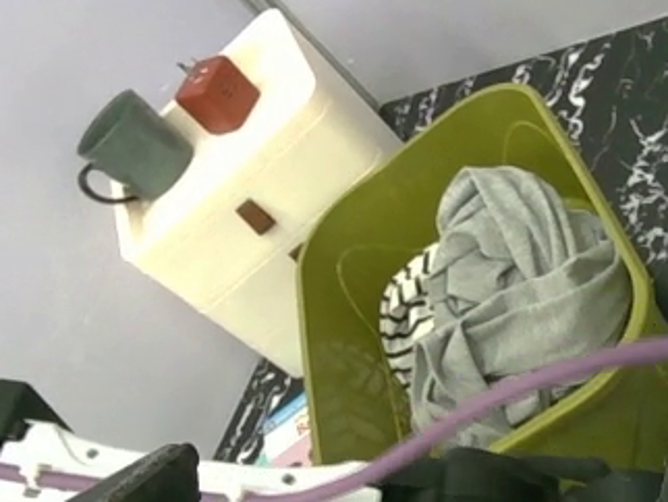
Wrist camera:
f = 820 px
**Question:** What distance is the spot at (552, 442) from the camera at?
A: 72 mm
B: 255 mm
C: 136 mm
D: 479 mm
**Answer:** D

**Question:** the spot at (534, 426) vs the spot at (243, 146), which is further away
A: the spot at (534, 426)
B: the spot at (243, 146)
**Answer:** B

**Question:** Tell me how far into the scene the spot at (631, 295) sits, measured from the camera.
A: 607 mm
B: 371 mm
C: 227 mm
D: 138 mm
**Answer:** A

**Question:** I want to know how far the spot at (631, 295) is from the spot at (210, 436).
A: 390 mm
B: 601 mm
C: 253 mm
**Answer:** B

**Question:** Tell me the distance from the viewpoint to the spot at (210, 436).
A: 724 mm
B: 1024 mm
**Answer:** B

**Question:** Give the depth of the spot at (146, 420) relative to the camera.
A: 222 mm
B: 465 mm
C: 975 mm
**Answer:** C

